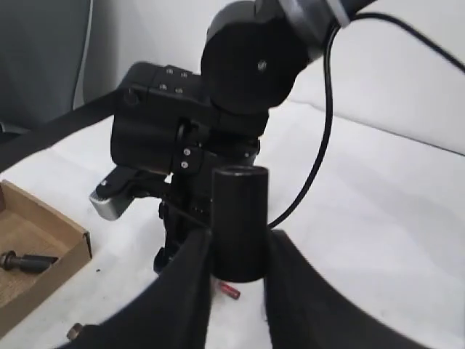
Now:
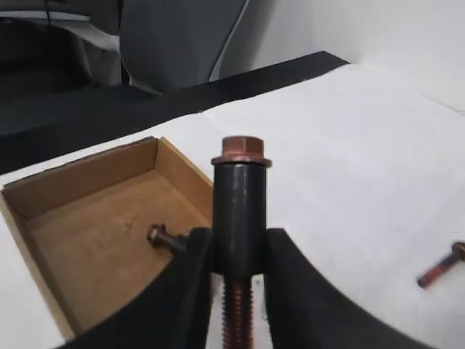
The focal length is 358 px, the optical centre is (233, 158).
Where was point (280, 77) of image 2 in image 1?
hidden
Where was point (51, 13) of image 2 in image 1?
out of view
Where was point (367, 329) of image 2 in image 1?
on the gripper
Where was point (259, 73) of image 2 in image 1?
[106, 99]
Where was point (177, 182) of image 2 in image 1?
[27, 214]
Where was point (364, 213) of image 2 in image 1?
hidden
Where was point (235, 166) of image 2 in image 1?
moved
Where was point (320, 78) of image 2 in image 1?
hidden
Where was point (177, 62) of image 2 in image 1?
[39, 99]
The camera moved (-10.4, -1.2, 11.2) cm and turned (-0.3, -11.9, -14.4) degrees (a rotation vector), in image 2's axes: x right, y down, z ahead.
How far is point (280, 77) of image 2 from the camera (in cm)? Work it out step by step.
Same point in image 1: hidden, so can't triangulate
Depth ≈ 60.3 cm
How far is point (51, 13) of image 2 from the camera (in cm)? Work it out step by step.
Same point in image 1: out of view, so can't triangulate
Depth ≈ 95.4 cm
